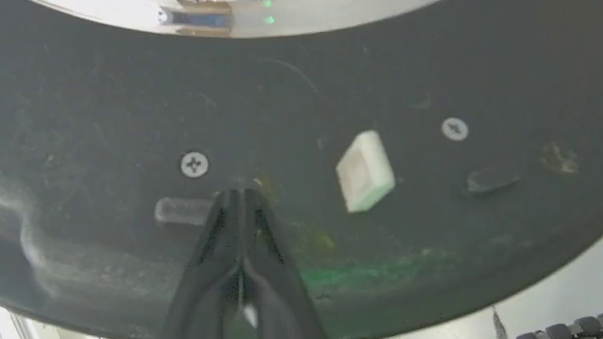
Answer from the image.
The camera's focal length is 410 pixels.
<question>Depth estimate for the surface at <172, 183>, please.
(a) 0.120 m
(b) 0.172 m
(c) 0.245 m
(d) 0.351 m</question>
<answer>(a) 0.120 m</answer>
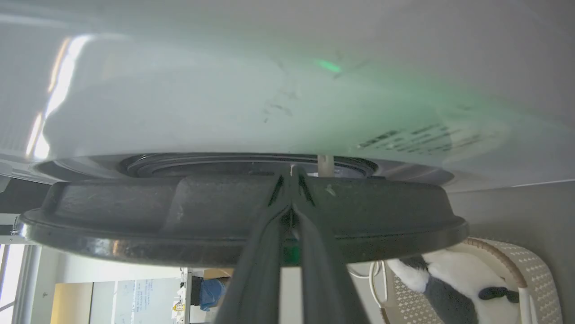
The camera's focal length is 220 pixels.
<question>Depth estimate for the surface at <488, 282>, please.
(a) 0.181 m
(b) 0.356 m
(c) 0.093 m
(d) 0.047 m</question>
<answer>(b) 0.356 m</answer>
